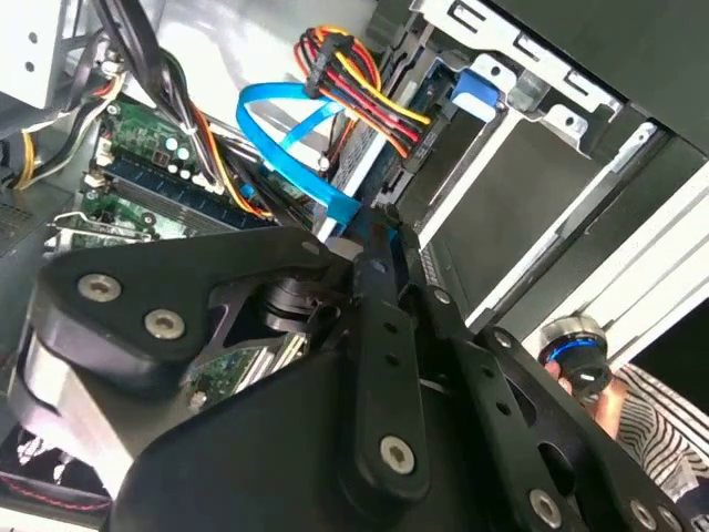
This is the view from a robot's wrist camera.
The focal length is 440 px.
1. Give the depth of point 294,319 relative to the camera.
~10.8cm
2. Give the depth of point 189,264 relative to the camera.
~8.5cm
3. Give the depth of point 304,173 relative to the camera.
~15.8cm
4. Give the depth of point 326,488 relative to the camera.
~6.2cm
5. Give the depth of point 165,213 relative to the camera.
~32.8cm
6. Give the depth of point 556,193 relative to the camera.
~20.1cm
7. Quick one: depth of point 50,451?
~31.3cm
